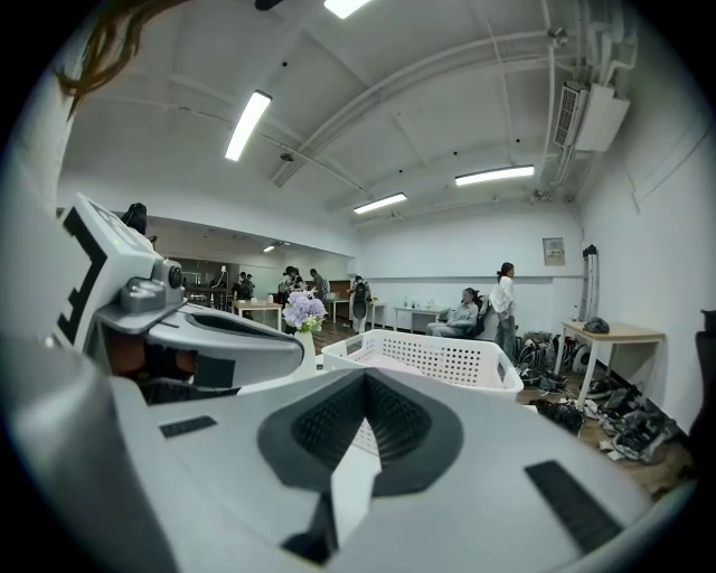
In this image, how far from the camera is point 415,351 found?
0.448 metres

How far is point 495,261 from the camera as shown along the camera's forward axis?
304.8 cm

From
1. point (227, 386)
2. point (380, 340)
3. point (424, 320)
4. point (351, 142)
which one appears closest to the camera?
point (227, 386)

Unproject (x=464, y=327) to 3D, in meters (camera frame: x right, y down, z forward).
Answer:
(1.483, 0.626, 2.220)

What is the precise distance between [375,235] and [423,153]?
2823 mm

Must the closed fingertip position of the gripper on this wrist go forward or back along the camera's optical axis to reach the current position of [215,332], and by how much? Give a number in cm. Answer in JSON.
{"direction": "back", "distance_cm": 2.4}

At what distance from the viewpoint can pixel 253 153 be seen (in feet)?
7.686

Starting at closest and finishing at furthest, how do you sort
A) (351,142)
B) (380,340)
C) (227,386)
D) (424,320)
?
(227,386) → (380,340) → (351,142) → (424,320)

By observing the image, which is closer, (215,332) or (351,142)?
(215,332)

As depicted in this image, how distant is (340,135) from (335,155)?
1.947ft

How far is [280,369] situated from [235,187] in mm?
4072

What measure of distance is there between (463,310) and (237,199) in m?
4.545

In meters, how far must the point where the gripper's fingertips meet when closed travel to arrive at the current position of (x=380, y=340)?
0.423

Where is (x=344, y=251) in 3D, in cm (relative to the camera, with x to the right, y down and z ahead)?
(-57.8, -97.9, 481.3)

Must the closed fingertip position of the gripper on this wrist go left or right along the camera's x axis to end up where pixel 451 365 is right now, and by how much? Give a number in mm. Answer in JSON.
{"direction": "right", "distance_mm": 241}

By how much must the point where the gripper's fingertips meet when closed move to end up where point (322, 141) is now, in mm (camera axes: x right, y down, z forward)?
(-664, -2390, 2107)

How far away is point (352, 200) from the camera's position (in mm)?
3817

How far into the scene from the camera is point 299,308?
1.341 feet

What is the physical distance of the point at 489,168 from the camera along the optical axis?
7.492 feet

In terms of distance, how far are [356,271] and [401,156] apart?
3.435 m

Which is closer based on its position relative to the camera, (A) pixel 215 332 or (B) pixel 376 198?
(A) pixel 215 332

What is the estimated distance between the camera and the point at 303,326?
1.328 feet

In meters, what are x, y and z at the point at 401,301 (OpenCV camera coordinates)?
(1.017, 0.460, 4.521)

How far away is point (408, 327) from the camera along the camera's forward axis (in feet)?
14.345

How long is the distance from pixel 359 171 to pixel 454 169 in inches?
73.65

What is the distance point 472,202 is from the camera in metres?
3.129

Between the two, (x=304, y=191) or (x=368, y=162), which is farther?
(x=304, y=191)
